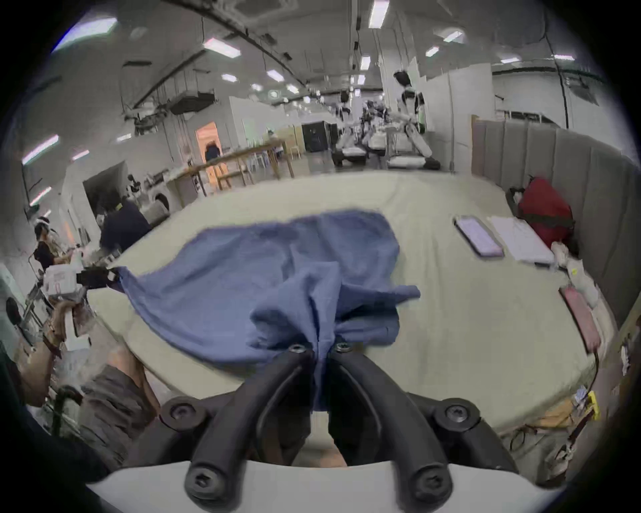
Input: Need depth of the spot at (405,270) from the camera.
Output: The spot at (405,270) sits about 0.317 meters away.
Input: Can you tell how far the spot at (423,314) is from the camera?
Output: Looks like 0.237 meters.
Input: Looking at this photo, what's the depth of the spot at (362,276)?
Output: 0.295 meters or so.
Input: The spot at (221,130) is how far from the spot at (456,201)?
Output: 7.906 meters
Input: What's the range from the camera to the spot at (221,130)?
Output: That's 5.449 meters.
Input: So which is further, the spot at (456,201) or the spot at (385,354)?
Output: Probably the spot at (456,201).
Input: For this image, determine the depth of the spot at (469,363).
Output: Roughly 0.161 meters.
